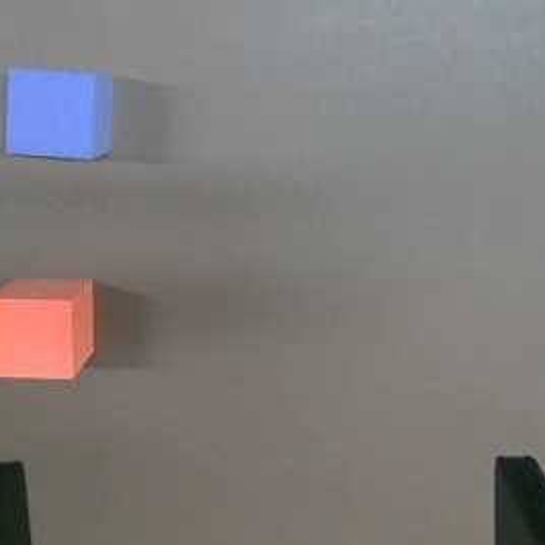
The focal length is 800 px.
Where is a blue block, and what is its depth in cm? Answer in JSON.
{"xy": [60, 109], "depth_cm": 55.3}
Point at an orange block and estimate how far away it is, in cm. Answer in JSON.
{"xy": [37, 318], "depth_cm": 57.5}
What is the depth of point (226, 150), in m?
0.62
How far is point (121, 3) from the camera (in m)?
0.60
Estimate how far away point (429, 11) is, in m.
0.60
